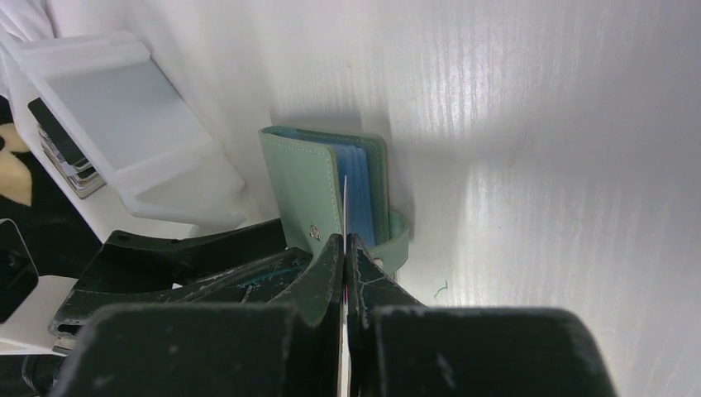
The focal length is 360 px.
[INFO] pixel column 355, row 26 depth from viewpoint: 0.159 metres
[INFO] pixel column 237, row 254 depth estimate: 0.243 metres
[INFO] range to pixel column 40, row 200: 0.465 metres
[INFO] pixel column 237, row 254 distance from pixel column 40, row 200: 0.400 metres
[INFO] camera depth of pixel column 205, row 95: 0.250 metres
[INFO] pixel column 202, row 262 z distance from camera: 0.239 metres
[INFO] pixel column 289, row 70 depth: 0.193 metres
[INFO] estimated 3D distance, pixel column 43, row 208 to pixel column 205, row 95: 0.387 metres
